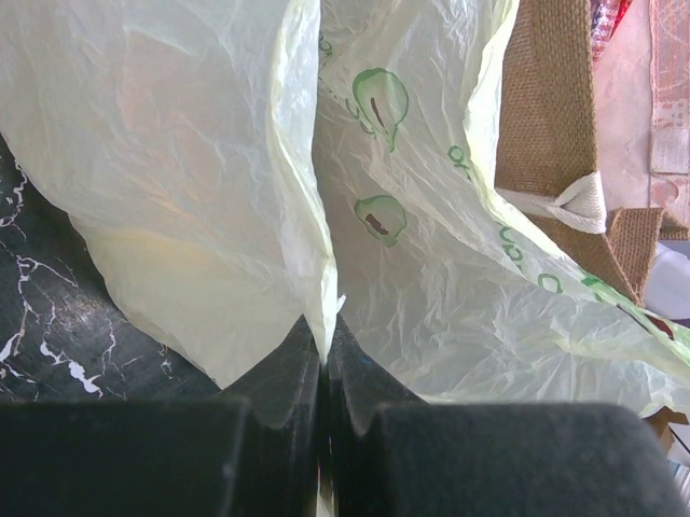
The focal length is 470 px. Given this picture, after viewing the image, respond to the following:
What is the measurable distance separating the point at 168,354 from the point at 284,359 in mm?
302

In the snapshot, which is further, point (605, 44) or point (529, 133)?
point (605, 44)

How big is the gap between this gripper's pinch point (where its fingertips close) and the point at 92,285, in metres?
0.248

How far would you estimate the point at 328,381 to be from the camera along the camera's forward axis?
0.086 meters

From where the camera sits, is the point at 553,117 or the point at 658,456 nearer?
the point at 658,456

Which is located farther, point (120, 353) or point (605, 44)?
point (605, 44)

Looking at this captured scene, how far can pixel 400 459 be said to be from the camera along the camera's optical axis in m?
0.031

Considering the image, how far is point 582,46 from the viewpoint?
23.1 centimetres

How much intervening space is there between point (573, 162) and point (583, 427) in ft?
0.847

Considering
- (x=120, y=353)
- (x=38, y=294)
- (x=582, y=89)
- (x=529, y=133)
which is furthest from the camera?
(x=120, y=353)

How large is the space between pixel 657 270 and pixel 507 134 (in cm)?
26.8

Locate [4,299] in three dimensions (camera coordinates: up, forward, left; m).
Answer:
(-0.027, 0.294, 0.222)

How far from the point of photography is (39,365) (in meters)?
0.310

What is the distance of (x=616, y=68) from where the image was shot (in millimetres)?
408

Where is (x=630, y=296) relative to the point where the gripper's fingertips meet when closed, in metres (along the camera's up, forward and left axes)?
(-0.004, 0.139, -0.181)

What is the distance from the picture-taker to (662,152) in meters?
0.387

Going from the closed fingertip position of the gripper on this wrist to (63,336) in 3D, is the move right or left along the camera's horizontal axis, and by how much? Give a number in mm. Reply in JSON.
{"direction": "left", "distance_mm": 191}

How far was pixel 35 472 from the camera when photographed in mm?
29

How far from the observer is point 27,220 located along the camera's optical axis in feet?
0.978

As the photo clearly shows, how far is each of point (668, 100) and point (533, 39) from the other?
224mm

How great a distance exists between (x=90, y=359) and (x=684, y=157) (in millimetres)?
483

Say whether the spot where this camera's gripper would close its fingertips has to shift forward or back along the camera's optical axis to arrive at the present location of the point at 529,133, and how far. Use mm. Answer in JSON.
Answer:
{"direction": "forward", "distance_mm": 123}

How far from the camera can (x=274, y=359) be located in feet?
0.319

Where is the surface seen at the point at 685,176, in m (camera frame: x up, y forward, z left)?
(0.065, 0.374, -0.269)

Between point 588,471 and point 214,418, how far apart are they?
2.5cm

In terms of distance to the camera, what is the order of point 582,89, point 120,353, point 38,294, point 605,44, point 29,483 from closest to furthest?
point 29,483
point 582,89
point 38,294
point 120,353
point 605,44

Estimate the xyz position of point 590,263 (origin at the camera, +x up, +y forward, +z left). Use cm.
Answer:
(-0.3, 28.7, -14.9)
